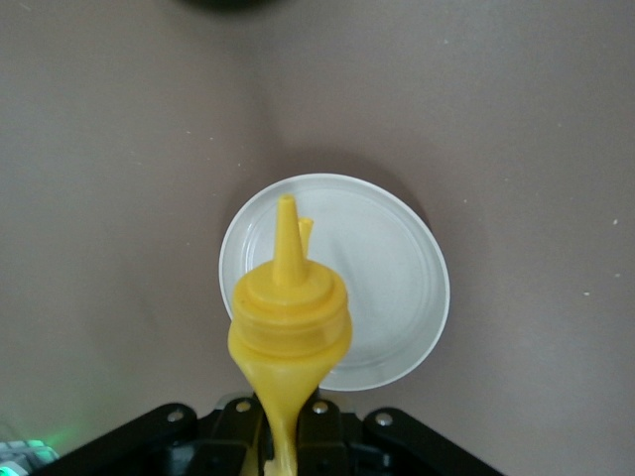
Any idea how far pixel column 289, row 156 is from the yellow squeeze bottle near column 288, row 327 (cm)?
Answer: They're about 23.5 cm apart.
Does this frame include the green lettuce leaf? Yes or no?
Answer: No.
